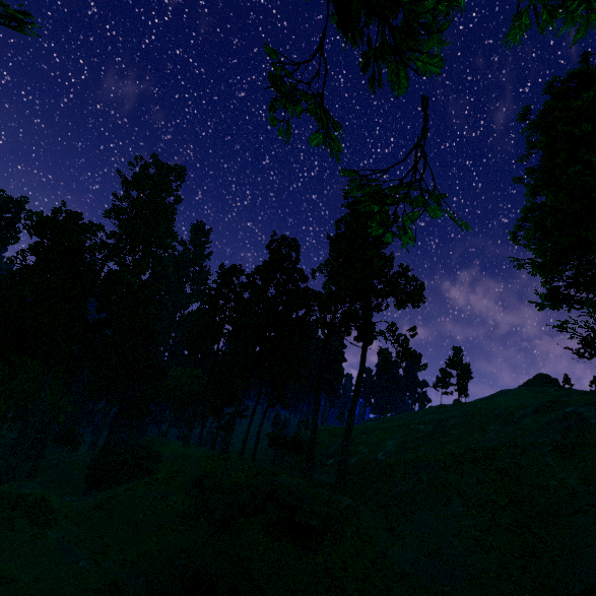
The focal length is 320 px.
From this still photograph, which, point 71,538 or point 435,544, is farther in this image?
point 71,538

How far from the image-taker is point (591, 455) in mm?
25083

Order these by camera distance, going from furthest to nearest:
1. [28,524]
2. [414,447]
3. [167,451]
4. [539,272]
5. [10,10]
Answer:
[167,451], [414,447], [28,524], [539,272], [10,10]

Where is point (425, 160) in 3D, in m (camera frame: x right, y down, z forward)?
(0.87, -0.94, 2.23)

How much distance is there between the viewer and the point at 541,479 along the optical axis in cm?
2439

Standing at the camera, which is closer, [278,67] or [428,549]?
[278,67]

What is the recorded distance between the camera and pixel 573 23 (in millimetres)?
1812

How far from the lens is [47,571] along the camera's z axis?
66.2 ft

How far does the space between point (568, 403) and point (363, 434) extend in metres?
25.1

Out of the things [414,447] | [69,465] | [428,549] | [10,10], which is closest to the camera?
[10,10]

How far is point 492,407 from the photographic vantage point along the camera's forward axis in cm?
4585

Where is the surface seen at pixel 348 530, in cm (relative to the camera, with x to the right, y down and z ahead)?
(351, 1600, 2212)

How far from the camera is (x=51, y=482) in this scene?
48.4 meters

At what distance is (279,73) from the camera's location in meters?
3.07

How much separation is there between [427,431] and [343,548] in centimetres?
2529

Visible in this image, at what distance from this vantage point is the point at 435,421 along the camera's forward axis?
4565 cm

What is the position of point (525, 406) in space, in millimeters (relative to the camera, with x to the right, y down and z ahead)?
(29029, 13819, 41155)

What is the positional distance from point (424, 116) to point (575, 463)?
33658 millimetres

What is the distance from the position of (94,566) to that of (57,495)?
2804cm

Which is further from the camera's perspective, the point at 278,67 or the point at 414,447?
the point at 414,447

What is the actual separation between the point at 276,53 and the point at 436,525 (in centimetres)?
2863

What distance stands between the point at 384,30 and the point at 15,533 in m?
34.0

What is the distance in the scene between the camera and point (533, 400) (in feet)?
143
